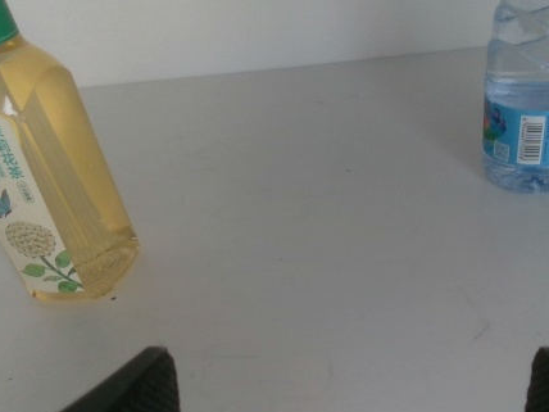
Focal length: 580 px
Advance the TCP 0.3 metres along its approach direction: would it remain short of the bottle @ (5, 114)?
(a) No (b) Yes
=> (a) No
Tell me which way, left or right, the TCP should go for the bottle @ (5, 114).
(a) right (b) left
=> (b) left
